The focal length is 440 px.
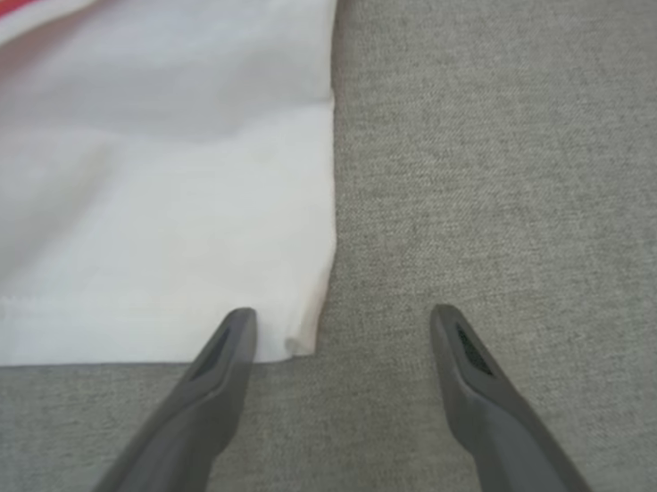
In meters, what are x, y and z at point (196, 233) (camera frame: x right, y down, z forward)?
(-0.035, -0.003, 0.118)

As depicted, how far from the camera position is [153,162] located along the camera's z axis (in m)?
0.13

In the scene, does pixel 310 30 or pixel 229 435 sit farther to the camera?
pixel 310 30

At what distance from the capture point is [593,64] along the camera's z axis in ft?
0.45

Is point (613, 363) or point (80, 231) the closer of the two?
point (613, 363)

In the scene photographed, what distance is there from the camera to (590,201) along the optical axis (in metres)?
0.12

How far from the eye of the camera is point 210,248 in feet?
0.38

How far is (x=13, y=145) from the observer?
11.4 cm

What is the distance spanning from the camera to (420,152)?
0.13 metres

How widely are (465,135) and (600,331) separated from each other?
65 millimetres

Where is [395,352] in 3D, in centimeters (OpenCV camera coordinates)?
(1.6, 2.6, 10.4)

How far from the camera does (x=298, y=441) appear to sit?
0.10 meters

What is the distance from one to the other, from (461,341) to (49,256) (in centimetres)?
10.5

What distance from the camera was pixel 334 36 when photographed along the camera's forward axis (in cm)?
15.0

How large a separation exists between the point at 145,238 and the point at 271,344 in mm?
44

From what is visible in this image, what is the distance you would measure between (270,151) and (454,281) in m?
0.06

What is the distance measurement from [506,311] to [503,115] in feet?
0.20

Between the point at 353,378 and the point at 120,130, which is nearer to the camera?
the point at 353,378

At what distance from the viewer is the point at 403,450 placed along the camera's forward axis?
0.10 m

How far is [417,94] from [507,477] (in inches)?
4.36

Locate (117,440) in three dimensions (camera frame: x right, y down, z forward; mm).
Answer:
(-51, 47, 102)
